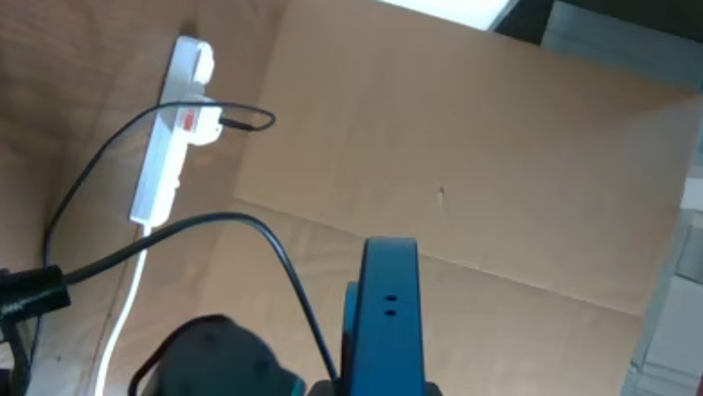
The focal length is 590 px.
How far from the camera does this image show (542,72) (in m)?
1.01

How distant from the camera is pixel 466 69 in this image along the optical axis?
1019mm

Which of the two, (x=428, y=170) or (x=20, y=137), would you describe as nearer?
(x=20, y=137)

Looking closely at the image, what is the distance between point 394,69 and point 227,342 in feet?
2.69

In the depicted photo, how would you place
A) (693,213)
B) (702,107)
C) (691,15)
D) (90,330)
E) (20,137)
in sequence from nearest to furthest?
(20,137) < (90,330) < (702,107) < (691,15) < (693,213)

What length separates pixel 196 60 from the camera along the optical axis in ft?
2.08

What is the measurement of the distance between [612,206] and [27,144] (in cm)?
89.2

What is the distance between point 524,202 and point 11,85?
0.82 meters

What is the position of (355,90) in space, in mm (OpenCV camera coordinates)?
(8, -189, 1038)

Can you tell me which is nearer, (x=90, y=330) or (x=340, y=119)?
(x=90, y=330)

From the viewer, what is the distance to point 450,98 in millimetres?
1023

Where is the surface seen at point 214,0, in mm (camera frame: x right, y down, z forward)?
(-162, -235, 708)

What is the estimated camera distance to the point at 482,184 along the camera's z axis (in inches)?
40.14

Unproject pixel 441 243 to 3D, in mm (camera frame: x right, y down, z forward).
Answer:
(160, 81, 1029)

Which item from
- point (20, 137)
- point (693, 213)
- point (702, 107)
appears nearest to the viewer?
point (20, 137)

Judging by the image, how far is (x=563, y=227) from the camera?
1.01 metres

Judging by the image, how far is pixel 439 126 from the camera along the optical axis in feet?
3.37

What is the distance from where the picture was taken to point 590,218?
3.281ft

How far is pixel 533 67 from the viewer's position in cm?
100.7

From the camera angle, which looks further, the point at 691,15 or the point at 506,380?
the point at 691,15

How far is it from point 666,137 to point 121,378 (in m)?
0.94

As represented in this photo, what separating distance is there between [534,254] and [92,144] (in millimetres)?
751

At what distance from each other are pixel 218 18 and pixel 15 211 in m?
0.39
